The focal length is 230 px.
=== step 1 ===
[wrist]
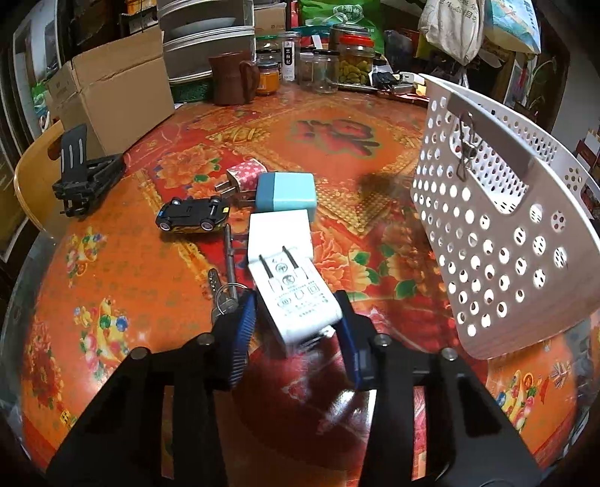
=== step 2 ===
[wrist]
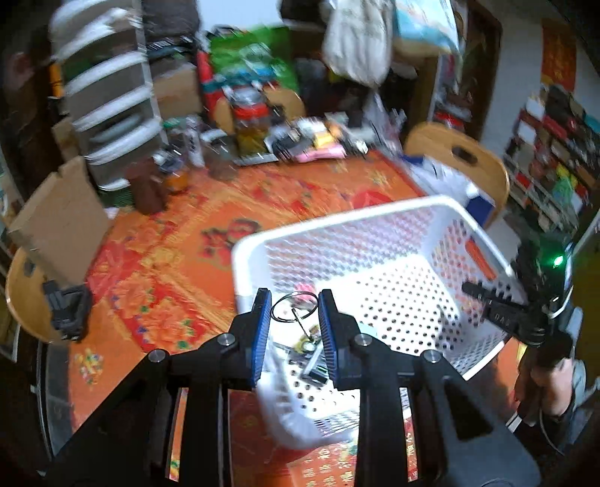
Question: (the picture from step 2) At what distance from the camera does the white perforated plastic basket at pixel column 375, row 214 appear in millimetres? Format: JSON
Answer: {"value_mm": 276}

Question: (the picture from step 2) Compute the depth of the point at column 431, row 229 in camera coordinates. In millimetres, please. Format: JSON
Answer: {"value_mm": 315}

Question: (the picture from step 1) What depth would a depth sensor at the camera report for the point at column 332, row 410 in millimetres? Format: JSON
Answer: {"value_mm": 105}

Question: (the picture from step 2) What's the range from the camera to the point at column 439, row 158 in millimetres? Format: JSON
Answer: {"value_mm": 650}

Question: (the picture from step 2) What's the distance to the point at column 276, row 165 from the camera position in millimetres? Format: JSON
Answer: {"value_mm": 599}

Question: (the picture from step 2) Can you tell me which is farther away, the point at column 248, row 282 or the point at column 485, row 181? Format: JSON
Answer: {"value": "point at column 485, row 181"}

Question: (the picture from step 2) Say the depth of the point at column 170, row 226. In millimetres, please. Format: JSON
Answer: {"value_mm": 459}

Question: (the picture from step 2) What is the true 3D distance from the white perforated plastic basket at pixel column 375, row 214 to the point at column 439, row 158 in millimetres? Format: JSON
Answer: {"value_mm": 603}

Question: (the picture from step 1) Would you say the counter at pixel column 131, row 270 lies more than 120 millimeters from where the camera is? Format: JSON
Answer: {"value": true}

